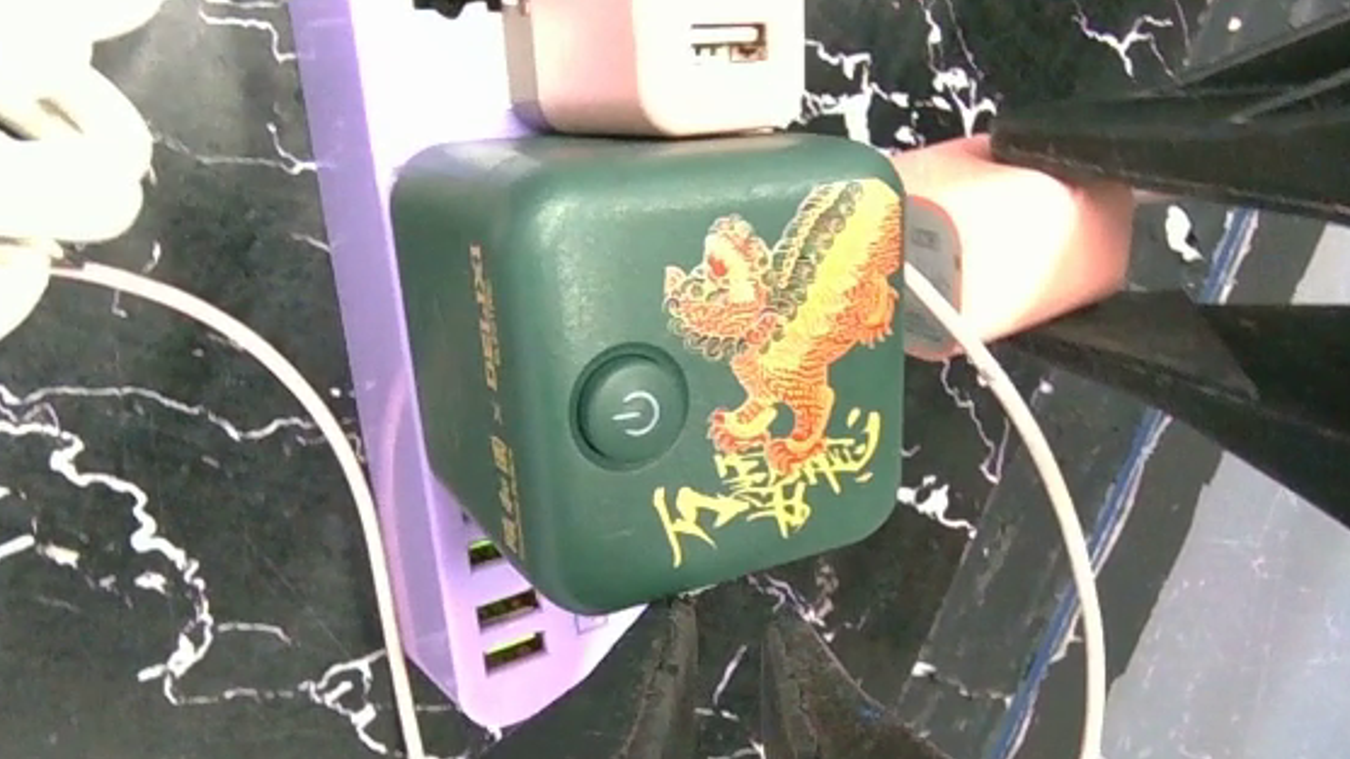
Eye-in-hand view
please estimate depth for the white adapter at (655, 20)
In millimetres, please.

128 mm.

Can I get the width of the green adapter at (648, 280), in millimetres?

68 mm.

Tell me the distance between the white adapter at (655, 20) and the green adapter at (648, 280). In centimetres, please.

3.4 cm.

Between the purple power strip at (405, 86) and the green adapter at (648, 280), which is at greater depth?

The purple power strip.

